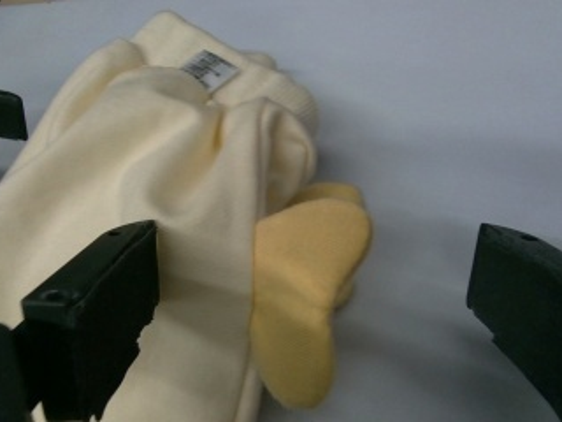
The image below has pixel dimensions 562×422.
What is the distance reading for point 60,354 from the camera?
0.184ft

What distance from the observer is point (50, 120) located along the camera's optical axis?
0.145 metres

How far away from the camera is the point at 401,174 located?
0.140 meters

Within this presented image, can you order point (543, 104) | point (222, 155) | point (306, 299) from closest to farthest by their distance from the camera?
point (306, 299)
point (222, 155)
point (543, 104)

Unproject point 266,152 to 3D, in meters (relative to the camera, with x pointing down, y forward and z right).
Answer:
(-0.017, 0.108, -0.004)

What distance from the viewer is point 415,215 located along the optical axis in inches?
5.17

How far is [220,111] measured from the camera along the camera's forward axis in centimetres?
12.3

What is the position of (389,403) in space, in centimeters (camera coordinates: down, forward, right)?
(5.4, 10.8, 3.1)

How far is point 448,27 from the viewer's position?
167 millimetres

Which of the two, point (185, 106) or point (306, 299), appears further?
point (185, 106)

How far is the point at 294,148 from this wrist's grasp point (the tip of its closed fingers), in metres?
0.025

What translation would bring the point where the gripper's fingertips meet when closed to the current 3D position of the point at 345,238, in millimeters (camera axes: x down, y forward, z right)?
(0, -26, 7)

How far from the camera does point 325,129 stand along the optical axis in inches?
6.45

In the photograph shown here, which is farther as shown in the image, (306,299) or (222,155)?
(222,155)

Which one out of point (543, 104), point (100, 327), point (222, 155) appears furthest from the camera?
point (543, 104)

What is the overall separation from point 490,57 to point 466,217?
0.235 ft

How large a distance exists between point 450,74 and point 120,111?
0.414 ft

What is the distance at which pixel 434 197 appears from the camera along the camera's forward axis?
132 millimetres

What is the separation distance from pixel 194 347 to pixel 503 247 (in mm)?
76

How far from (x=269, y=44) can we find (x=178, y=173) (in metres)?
0.128

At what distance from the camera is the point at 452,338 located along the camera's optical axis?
11.0cm

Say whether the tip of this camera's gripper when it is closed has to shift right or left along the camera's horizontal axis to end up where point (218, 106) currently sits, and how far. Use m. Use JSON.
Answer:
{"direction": "left", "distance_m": 0.028}

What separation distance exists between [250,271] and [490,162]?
92 mm

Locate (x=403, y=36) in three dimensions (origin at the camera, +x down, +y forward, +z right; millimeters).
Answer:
(-80, 174, 56)

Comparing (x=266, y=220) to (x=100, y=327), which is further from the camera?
(x=266, y=220)

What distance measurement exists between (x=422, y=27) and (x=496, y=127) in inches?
2.60

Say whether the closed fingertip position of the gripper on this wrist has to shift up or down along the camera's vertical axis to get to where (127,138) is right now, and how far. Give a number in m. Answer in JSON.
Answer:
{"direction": "up", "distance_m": 0.029}
